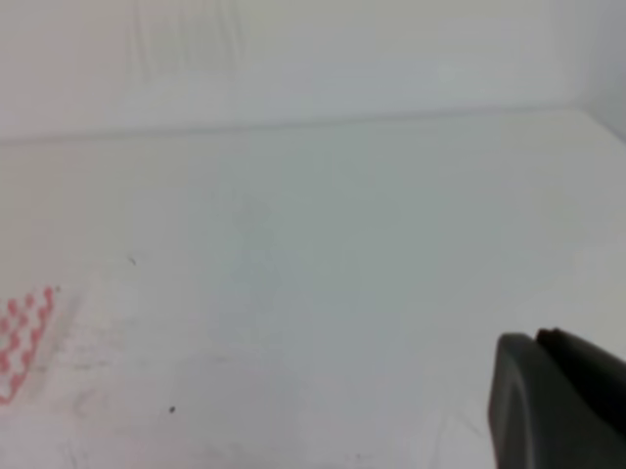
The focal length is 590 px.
(1) Tell me which of the surface at (482, 90) and the surface at (213, 272) sits nearer to the lens.
Solution: surface at (213, 272)
(2) does the surface at (480, 195) exceed 450 mm in distance from the camera
Solution: yes
(3) Give me the range from the camera to the surface at (286, 94). (in mm) Roughly is fine. Leave out the unit.
Solution: 741
(4) does the camera sit more than 750 mm from the surface at (135, 424)
Solution: no
(5) Tell me how far into the scene the surface at (136, 428) sits, measured from the camera. (in mm) Roughly is fine. Leave out the unit.
Solution: 335
(6) How far away from the viewer does the surface at (551, 227) sit? (in mm) Roughly is fine. Leave out the unit.
Solution: 517
(7) For the log: distance between the surface at (482, 90) and the surface at (286, 94)? (in mm) Roughly is fine. Leave out the unit.
Solution: 246
(8) Can you estimate how far the surface at (136, 428) is from the surface at (551, 227)? (in mm) Roughly is fine. Leave out the unit.
Solution: 377
